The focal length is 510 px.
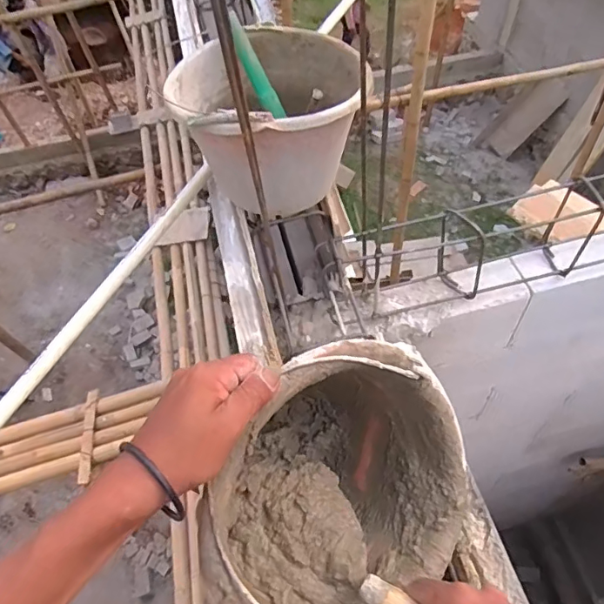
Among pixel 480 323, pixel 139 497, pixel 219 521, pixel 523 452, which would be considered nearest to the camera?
pixel 139 497

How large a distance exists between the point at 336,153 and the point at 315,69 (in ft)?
0.53

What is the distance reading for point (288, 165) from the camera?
0.74 meters

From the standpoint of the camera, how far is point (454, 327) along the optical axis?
98.9 centimetres

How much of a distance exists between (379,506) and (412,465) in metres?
0.06

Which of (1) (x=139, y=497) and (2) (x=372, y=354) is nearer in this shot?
(1) (x=139, y=497)

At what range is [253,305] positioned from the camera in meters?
0.74

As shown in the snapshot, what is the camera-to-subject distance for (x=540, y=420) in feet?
5.55

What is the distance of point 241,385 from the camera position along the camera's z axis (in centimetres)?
34.7

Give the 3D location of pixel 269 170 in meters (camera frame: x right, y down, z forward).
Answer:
(-0.046, -0.187, 0.721)

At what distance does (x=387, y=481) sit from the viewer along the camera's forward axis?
1.699 ft

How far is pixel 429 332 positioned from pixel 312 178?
0.38 meters

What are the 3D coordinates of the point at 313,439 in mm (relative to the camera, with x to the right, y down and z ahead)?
(13, 146, 542)

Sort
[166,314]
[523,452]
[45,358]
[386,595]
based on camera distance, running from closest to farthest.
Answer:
[386,595], [45,358], [523,452], [166,314]

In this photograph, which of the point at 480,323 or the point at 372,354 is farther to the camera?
the point at 480,323

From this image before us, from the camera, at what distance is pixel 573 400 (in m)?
1.57

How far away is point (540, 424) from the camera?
1705 mm

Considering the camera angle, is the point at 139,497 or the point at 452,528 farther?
the point at 452,528

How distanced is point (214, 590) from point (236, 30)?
28.53 inches

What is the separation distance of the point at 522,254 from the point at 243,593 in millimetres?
863

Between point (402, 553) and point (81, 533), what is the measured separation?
1.016ft

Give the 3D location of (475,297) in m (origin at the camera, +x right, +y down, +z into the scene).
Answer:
(0.325, -0.009, 0.952)

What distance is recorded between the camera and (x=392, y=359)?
427 millimetres
